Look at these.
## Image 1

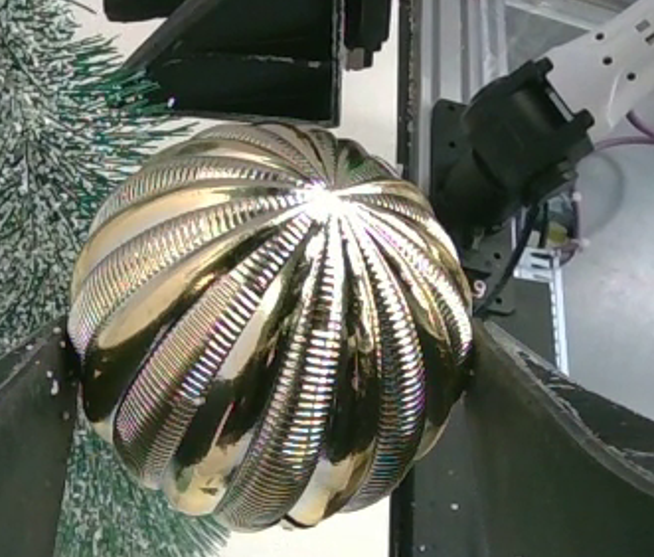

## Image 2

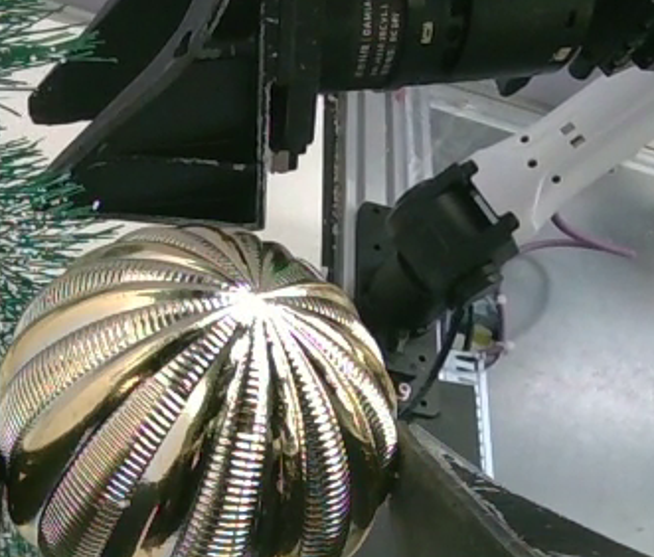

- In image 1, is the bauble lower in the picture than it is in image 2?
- no
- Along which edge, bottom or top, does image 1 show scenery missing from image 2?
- bottom
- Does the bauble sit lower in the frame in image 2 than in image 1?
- yes
